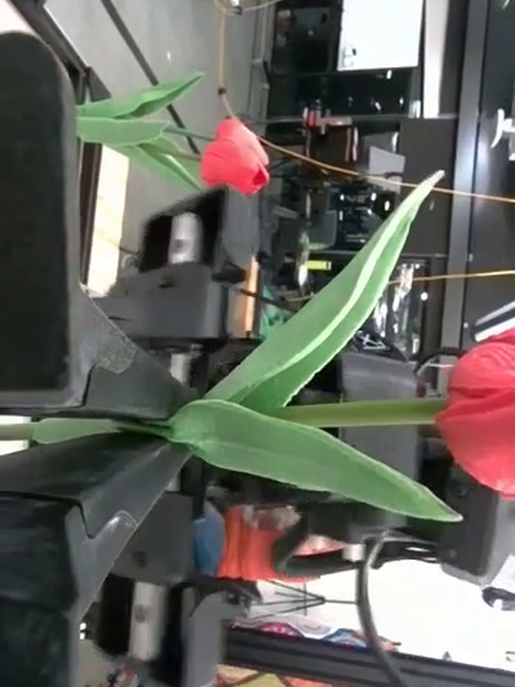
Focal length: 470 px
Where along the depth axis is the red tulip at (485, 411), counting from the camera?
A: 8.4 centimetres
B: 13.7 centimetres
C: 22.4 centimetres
A
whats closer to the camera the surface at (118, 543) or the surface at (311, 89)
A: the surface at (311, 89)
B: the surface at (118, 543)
B
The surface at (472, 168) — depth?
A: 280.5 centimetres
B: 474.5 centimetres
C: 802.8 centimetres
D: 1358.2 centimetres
B
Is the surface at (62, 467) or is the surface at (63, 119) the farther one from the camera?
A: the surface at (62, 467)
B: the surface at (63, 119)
A
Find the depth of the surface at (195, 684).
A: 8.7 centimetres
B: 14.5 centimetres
B
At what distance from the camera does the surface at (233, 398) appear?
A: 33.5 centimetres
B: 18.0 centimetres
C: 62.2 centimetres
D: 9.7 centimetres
D
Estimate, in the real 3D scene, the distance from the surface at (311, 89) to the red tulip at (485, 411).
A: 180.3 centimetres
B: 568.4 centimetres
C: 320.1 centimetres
B
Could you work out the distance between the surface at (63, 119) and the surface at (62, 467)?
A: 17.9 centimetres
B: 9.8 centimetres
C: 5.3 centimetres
C
